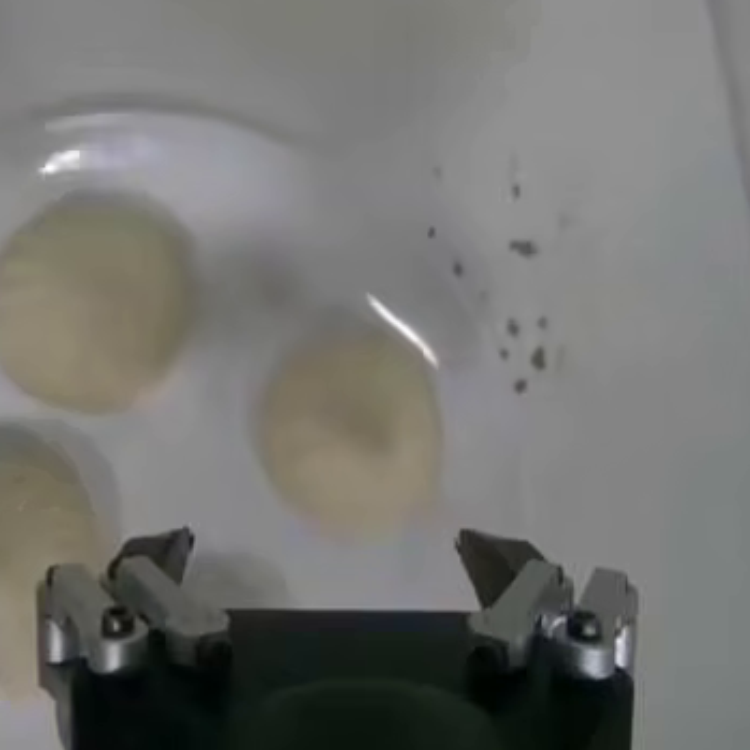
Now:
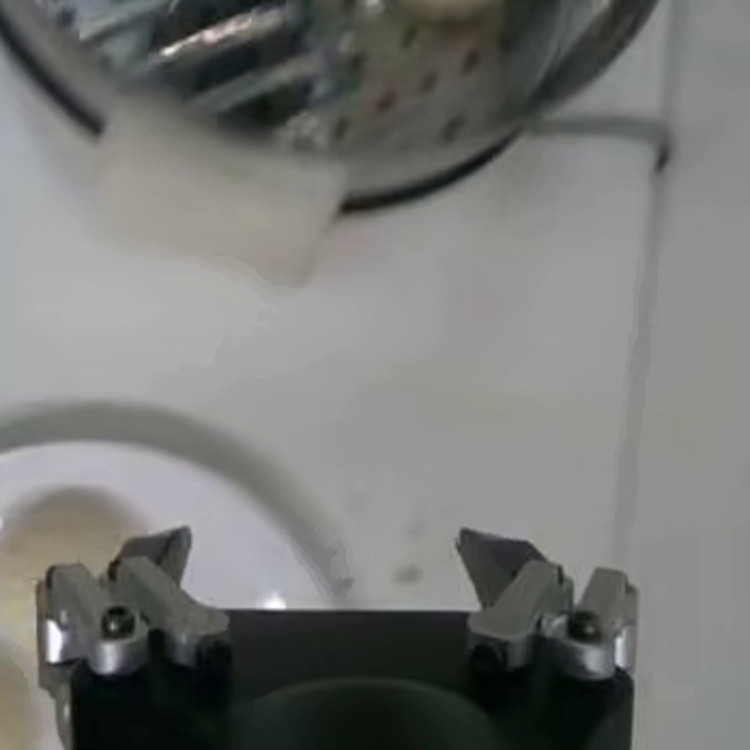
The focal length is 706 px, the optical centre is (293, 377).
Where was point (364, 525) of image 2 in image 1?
[417, 197]
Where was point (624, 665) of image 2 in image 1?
on the gripper
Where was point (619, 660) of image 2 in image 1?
on the gripper
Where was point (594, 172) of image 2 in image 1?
out of view
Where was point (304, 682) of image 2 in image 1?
on the gripper
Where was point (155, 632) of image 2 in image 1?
on the gripper
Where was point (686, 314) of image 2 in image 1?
out of view
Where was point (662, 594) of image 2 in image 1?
out of view
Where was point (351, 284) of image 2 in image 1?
out of view
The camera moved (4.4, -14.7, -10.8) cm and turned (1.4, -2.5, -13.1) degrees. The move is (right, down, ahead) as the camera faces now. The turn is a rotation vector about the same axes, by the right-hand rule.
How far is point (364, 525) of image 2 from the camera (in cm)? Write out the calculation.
Same point in image 1: (417, 197)
Lens distortion: small
Corrected for the turn = (417, 197) rotated by (-1.4, 2.5, 13.1) degrees = (484, 250)
Shift in y = 250 - 525 = -275 px
Pixels from centre = 250 - 377 = -127 px
Depth = (focal length * move down - pixels from centre * move ahead) / shift = (706 * (-14.7) - (-127) * (-10.8)) / (-275) = (-10378.2 - 1371.6) / (-275) = -11749.8 / (-275) = 42.7 cm
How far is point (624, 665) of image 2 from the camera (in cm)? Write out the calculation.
Same point in image 1: it moves with the camera, so can't triangulate
Depth ≈ 15.1 cm
